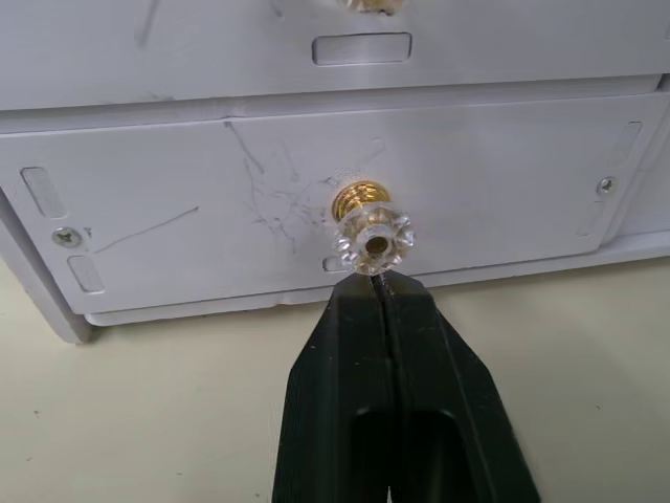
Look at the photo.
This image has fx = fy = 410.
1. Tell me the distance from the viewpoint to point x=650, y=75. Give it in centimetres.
The camera is 9.6 centimetres from point x=650, y=75.
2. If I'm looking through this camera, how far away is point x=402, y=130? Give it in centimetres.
I'd estimate 9.2 centimetres.
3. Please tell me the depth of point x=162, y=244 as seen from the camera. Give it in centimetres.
The depth is 10.1 centimetres.
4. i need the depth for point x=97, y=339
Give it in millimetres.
129 millimetres or so.
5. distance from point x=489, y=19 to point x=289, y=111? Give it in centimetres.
They're about 4.5 centimetres apart.
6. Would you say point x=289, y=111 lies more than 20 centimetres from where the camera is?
no
